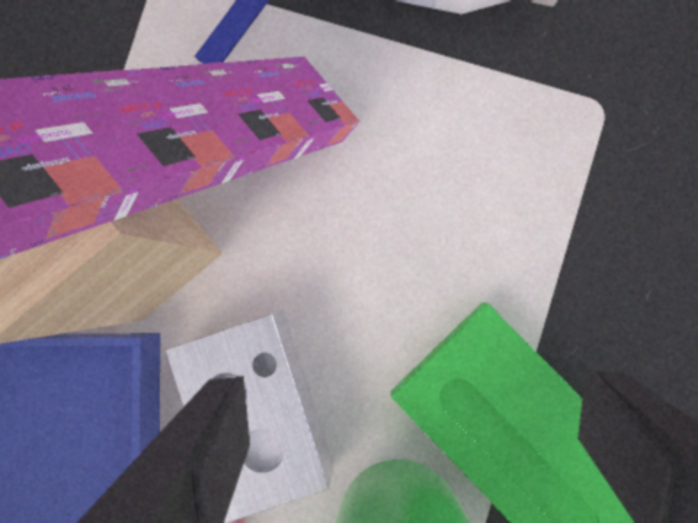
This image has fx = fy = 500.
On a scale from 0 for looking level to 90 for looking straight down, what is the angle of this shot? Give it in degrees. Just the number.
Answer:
86
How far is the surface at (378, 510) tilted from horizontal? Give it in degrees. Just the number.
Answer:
89
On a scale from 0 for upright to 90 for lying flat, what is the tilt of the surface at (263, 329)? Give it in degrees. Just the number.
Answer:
90
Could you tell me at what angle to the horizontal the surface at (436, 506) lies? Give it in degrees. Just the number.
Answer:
88
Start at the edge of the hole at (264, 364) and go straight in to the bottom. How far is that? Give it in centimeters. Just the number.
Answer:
2
